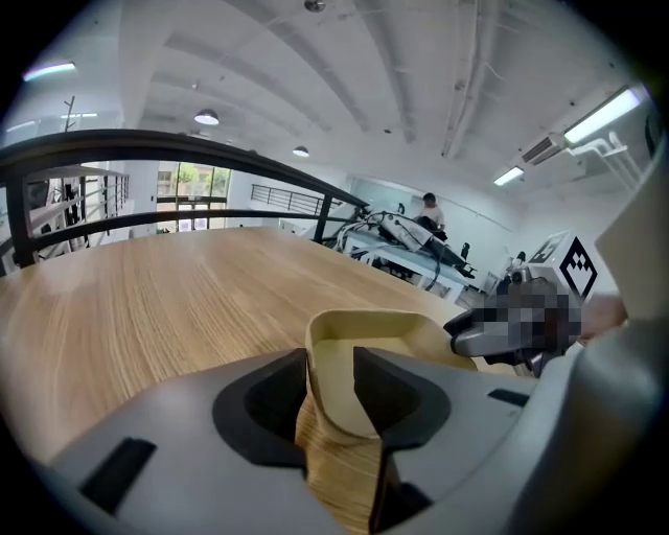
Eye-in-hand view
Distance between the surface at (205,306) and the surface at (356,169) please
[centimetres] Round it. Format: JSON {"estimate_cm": 594}
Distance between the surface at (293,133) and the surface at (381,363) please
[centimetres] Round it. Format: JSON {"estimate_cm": 664}
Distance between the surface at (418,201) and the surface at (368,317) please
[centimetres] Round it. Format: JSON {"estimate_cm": 577}
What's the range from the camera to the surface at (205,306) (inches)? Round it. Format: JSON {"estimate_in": 6}
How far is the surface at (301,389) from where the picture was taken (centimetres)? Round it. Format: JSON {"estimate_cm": 8}
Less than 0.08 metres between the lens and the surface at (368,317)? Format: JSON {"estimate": false}
